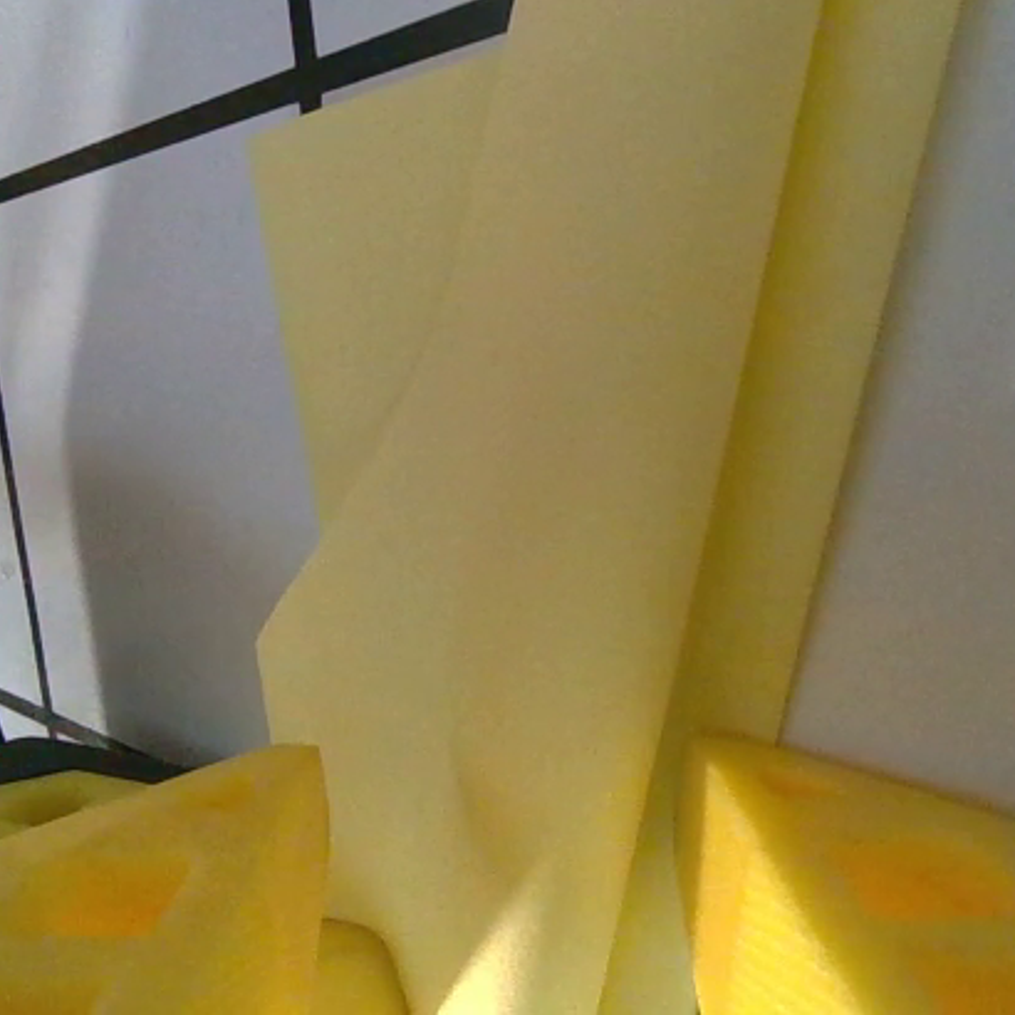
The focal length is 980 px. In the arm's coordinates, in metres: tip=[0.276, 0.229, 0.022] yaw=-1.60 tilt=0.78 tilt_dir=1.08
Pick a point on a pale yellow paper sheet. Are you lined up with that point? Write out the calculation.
Pale yellow paper sheet: at (474, 642)
Going straight down, the gripper lands at: (511, 784)
Gap right in the picture ≈ -0.004 m
Gap up in the picture ≈ 0.014 m
Picture right, in the arm's axes = (cos(yaw), sin(yaw)) = (cos(-1.60), sin(-1.60)) = (-0.029, -1.000)
Picture up, in the arm's axes = (-sin(yaw), cos(yaw)) = (1.000, -0.029)
Move = gap right × picture right + gap up × picture up = -0.004 × (-0.029, -1.000) + 0.014 × (1.000, -0.029) = (0.014, 0.004) m
Target = tip + move = (0.276, 0.229) + (0.014, 0.004) = (0.290, 0.233) m
Length of the move = √(0.014² + 0.004²) = 0.015 m
Lined up (within 0.02 m)? 0.015 < 0.02, so yes
